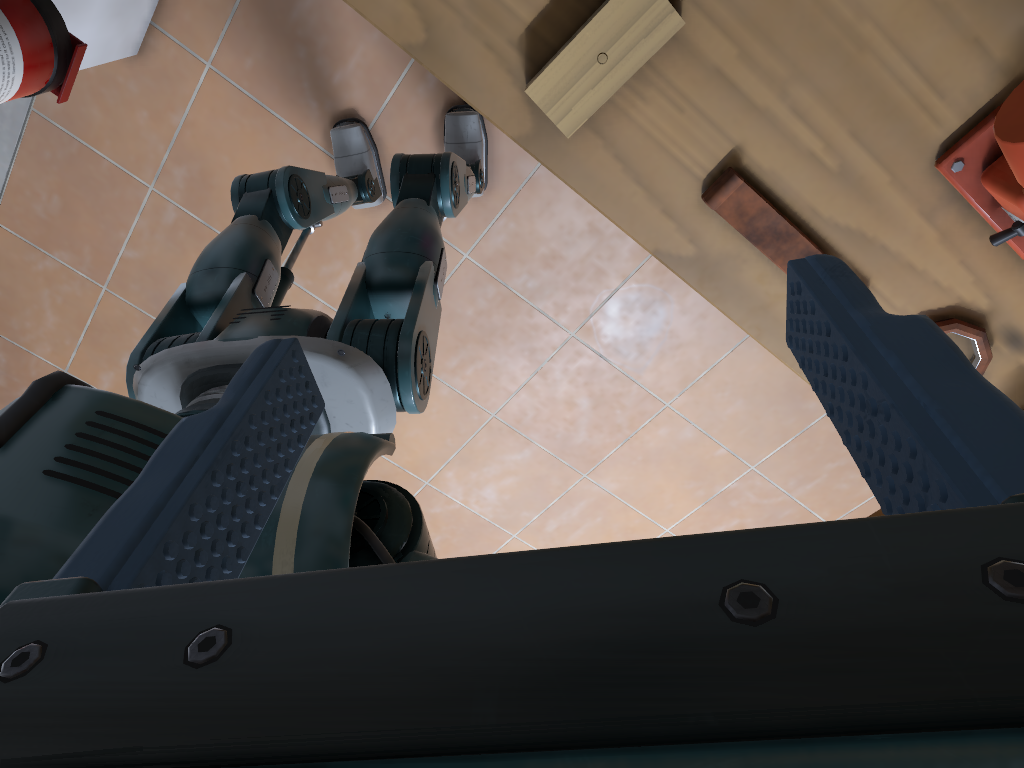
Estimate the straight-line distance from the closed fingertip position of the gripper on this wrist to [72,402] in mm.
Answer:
449

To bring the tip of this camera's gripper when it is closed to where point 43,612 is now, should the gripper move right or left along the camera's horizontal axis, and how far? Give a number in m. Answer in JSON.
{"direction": "left", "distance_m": 0.057}

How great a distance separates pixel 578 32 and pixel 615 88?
0.193 feet

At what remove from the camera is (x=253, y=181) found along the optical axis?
3.573ft

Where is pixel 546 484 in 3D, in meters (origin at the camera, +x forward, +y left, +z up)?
(2.084, -0.107, -0.311)

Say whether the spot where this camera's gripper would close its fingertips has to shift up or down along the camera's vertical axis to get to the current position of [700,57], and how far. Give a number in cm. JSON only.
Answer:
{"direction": "up", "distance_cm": 29.6}

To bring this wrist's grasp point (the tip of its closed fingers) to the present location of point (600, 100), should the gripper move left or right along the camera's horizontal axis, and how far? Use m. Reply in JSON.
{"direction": "right", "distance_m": 0.077}

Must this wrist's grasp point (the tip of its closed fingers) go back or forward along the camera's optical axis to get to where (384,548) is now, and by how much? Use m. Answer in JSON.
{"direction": "forward", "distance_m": 0.233}

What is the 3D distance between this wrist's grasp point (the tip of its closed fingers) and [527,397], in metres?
1.756

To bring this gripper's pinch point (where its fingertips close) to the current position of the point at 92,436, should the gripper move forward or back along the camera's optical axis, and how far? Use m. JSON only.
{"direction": "forward", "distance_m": 0.301}

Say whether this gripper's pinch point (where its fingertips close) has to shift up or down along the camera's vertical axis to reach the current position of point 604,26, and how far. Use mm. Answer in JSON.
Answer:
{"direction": "up", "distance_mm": 306}

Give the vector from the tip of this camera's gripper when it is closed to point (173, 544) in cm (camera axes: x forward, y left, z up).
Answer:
(-4.9, 5.8, -3.5)

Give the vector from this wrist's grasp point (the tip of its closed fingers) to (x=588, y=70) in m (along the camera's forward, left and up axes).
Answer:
(0.465, -0.065, 0.277)

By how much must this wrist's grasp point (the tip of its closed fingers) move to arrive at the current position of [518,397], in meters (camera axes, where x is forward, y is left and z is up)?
(1.757, -0.013, -0.049)

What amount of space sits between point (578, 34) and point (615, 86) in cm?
5.6

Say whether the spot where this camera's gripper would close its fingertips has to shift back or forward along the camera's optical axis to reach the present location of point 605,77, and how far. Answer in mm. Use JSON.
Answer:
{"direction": "forward", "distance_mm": 467}

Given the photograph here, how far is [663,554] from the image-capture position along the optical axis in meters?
0.063

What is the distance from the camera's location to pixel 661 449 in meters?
1.976

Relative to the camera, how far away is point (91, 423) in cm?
46.1

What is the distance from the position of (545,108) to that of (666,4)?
0.134 m
